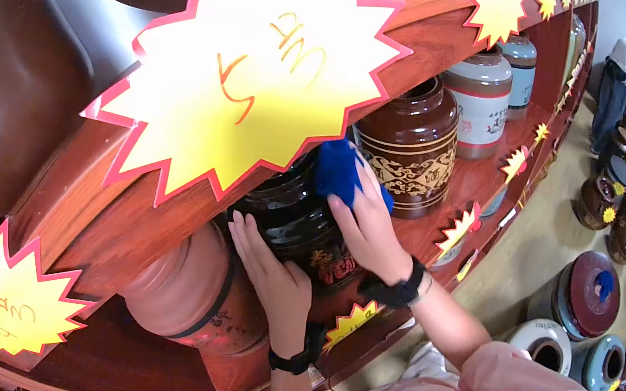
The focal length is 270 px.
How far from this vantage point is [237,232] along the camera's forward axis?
312 millimetres

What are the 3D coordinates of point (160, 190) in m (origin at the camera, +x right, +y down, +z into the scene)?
(-0.067, -0.003, 0.105)

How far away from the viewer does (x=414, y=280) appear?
295 millimetres

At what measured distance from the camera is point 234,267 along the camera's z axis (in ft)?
1.069

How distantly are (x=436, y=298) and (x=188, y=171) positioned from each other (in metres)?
0.308

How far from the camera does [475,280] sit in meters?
1.282

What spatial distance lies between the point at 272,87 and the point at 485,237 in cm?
122.9

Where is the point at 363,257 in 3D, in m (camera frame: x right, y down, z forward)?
(0.056, 0.068, 0.288)

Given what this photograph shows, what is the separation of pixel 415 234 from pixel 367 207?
28.2 centimetres

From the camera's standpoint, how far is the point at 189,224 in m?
0.132

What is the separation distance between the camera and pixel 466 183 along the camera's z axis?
1.792 feet

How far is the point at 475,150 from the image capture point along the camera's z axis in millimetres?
581

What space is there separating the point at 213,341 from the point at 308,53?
1.182 ft

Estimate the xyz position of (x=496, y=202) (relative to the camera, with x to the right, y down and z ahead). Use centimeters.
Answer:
(74.2, 1.7, 90.1)

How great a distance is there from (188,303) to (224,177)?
22.0 cm

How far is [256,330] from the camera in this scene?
0.384m

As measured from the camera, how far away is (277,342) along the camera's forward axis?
0.312 meters
